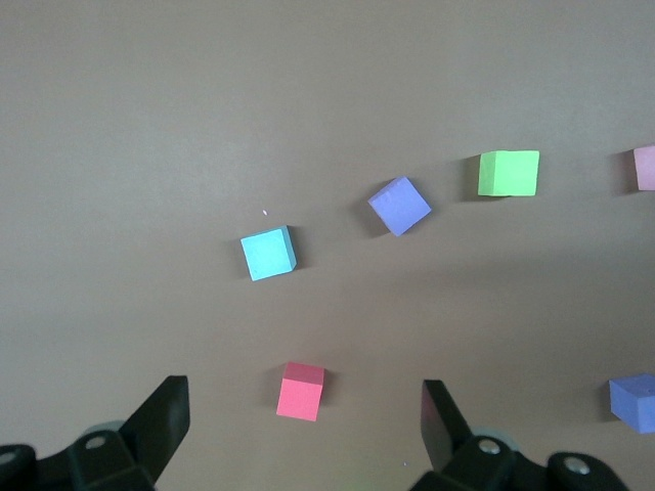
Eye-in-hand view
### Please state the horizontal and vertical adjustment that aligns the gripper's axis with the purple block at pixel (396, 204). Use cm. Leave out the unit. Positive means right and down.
[10.0, -9.1]

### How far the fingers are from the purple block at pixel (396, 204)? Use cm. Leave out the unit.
41.2

